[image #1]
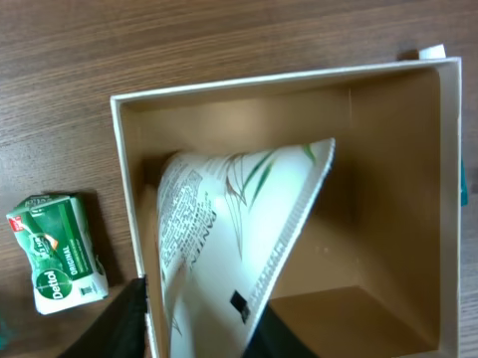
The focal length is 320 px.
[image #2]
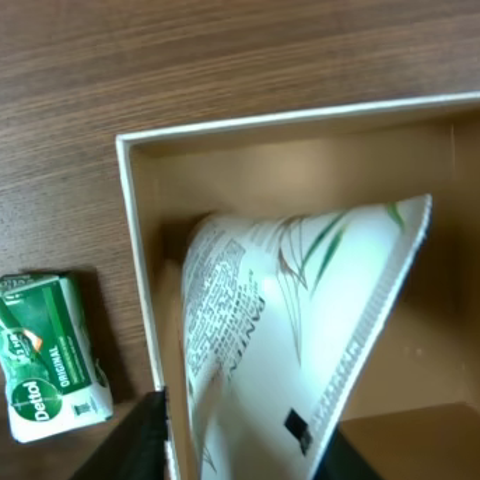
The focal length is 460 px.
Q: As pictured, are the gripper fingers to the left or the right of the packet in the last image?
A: right
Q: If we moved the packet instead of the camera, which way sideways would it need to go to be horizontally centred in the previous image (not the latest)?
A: right
